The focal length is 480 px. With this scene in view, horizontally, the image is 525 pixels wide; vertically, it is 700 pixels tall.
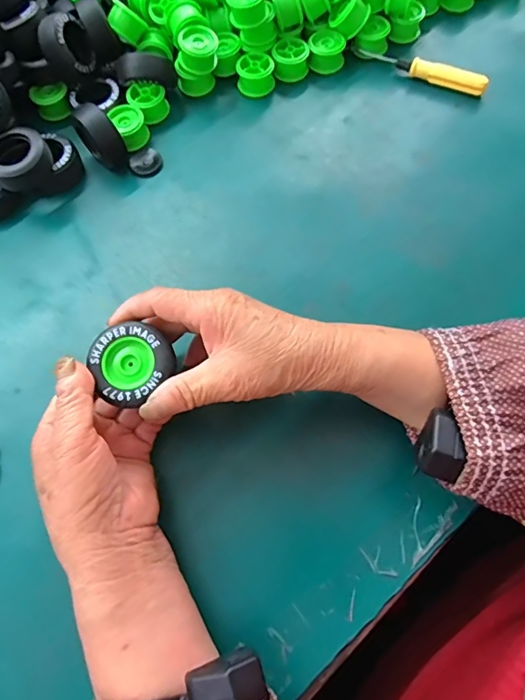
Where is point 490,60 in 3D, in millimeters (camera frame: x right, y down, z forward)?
(214, -272, 450)

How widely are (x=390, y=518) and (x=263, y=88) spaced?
382 mm

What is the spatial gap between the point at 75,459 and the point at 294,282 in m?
0.201

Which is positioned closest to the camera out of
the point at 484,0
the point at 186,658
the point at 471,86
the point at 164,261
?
the point at 186,658

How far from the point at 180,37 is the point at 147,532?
38.9 centimetres

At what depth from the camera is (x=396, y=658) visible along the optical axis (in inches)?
17.80

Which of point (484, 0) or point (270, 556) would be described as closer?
point (270, 556)

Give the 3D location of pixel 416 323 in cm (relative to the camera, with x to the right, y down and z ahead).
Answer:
(11.0, -1.9, 34.5)

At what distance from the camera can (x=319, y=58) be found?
17.42 inches

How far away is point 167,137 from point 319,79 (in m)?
0.154

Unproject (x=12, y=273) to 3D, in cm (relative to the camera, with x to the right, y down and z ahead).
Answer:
(-19.8, -6.1, 37.9)

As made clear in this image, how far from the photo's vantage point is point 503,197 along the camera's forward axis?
38.8 centimetres

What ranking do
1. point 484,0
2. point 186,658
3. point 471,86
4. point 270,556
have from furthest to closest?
point 484,0 → point 471,86 → point 270,556 → point 186,658

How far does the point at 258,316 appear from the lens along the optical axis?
0.884 ft

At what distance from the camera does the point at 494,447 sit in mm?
240

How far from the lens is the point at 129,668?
0.227 metres

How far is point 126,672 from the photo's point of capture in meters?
0.226

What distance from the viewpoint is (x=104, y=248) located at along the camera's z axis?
386mm

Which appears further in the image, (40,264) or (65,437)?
(40,264)

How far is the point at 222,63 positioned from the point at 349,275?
24.2cm

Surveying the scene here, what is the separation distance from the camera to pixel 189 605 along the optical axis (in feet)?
0.856

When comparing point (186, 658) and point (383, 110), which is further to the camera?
point (383, 110)

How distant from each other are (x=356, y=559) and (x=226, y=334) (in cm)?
15.8
